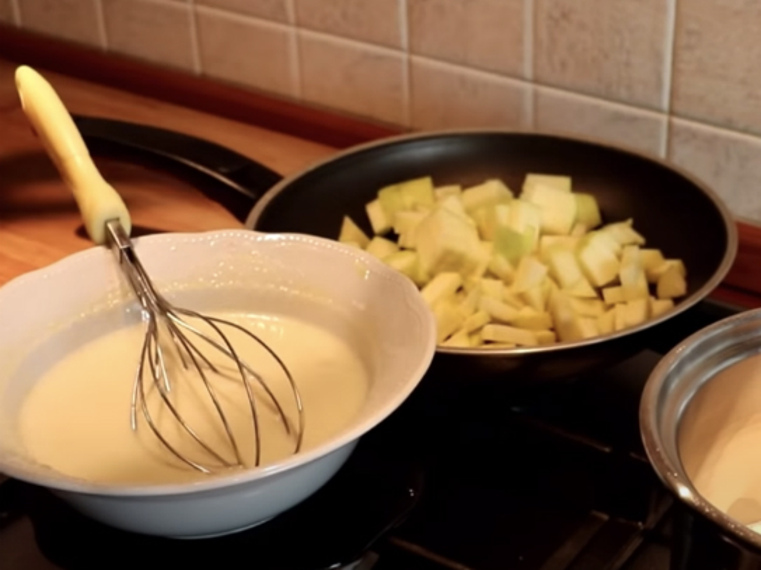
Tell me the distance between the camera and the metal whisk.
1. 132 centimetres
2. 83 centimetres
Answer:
2
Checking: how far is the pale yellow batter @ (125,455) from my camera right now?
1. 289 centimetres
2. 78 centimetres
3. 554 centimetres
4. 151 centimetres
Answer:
2
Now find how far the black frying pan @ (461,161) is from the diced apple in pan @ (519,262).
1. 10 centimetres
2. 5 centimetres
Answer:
1
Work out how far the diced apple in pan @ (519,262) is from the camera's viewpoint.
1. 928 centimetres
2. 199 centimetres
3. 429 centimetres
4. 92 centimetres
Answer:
4
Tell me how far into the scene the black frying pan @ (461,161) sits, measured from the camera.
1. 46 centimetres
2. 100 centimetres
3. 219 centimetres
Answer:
2
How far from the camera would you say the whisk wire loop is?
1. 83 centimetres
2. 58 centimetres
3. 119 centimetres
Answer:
1
